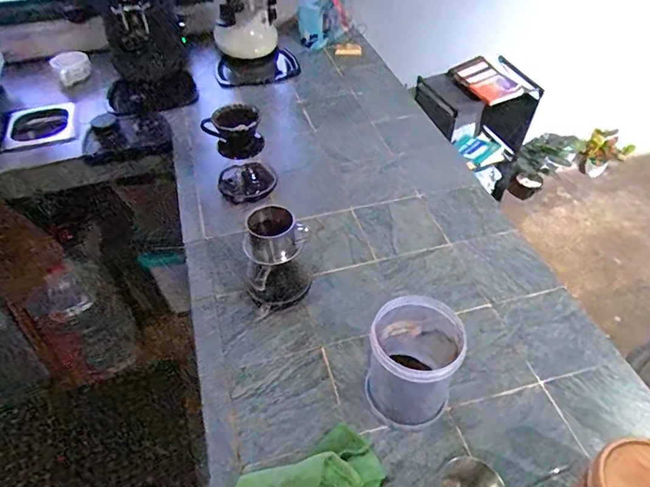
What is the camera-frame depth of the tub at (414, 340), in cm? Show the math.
Edge pixels: (413, 295), (413, 428)
Physical span across the line of sight ≈ 18.1 cm
Apparent span = 428 - 295 = 133 px
Focal length ≈ 480 px
Distance = focal length × physical span / apparent span = 480 × 18.1 / 133 = 65.3 cm
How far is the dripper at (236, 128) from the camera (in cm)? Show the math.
Edge pixels: (200, 123), (259, 123)
Physical span across the line of sight ≈ 11.7 cm
Apparent span = 259 - 200 = 59 px
Distance = focal length × physical span / apparent span = 480 × 11.7 / 59 = 95.2 cm
